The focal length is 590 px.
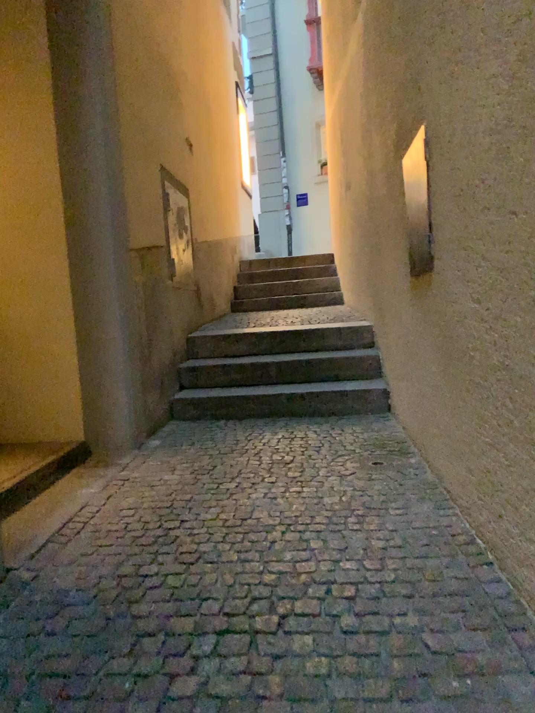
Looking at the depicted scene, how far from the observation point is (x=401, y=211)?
110 inches

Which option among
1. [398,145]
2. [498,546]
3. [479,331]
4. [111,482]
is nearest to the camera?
[498,546]

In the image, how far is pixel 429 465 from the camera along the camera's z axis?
2475 millimetres

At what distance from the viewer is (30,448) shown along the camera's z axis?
292cm

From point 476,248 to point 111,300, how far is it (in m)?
1.98

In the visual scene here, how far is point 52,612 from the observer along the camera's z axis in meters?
1.45

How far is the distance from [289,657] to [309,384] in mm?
2723

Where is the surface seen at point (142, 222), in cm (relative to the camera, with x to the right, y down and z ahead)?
(-73, -74, 345)

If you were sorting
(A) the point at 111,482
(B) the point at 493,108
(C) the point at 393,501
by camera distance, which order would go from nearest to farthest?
(B) the point at 493,108
(C) the point at 393,501
(A) the point at 111,482

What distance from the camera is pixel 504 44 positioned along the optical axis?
4.28 ft

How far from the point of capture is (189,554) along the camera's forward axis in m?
1.74

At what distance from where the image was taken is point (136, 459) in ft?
9.34

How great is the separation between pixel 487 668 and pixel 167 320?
3.01 metres

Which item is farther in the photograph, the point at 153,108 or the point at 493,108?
the point at 153,108

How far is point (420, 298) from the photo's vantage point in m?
2.56

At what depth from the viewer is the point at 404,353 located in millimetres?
3117

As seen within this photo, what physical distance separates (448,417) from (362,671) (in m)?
1.10

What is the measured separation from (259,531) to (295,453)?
3.02 ft

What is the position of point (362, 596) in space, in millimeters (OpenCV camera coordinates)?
(235, 606, 1445)

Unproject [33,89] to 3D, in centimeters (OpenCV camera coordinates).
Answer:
(-118, -132, 300)

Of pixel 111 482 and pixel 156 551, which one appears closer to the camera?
pixel 156 551

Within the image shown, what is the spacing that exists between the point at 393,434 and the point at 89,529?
1678 mm

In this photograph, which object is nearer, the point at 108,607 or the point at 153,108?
the point at 108,607
